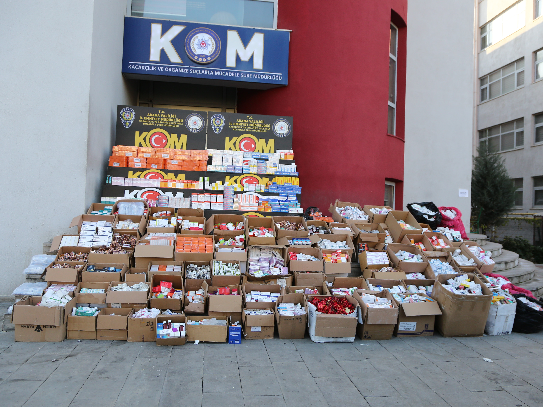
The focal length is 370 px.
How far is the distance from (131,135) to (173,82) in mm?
2894

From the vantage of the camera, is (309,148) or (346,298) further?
(309,148)

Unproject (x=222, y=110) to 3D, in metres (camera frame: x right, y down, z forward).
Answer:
(-1.40, -2.69, 10.79)

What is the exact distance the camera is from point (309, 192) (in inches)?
360

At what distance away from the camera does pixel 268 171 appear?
786 cm

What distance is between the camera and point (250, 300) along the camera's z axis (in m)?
4.89

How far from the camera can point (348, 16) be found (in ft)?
30.4

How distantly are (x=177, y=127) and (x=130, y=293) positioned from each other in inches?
176

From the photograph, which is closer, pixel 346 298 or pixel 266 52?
pixel 346 298

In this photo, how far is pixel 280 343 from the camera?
178 inches

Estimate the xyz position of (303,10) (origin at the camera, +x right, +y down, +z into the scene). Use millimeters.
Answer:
(805, -4822, 9270)

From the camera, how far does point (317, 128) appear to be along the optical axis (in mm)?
9198

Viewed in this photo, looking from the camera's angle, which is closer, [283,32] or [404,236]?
[404,236]

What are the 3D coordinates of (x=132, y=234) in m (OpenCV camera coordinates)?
(-2.21, 0.49, 6.00)

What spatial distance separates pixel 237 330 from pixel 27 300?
103 inches

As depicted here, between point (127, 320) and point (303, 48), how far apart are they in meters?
7.53

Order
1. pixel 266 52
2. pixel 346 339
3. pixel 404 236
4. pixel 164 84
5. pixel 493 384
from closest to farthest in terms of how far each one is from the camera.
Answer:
pixel 493 384
pixel 346 339
pixel 404 236
pixel 266 52
pixel 164 84

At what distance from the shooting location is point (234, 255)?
557cm

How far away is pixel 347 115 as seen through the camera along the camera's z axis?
924 cm

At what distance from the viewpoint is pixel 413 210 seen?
27.5 feet

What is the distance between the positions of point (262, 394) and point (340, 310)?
5.60 feet

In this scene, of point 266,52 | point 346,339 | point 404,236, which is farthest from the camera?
point 266,52

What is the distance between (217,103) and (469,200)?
8.68 metres
